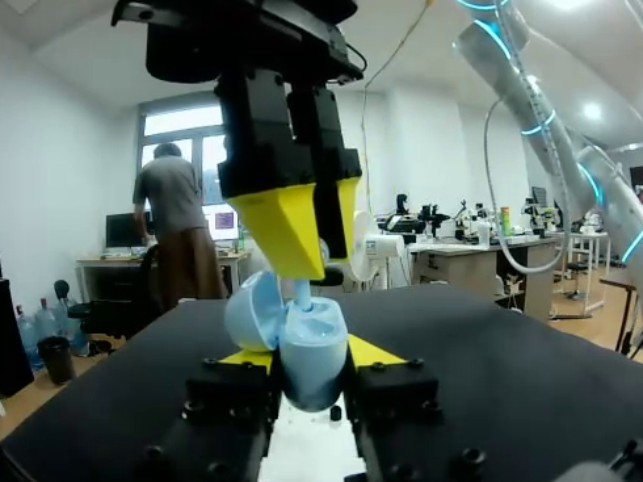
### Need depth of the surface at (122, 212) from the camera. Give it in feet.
8.3

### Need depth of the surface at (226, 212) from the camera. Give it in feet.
7.7

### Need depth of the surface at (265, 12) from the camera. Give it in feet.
0.2

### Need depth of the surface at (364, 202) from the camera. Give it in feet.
9.4

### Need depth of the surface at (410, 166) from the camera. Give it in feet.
8.9

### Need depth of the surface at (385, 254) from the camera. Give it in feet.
3.8

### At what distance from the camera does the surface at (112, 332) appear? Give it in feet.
3.9

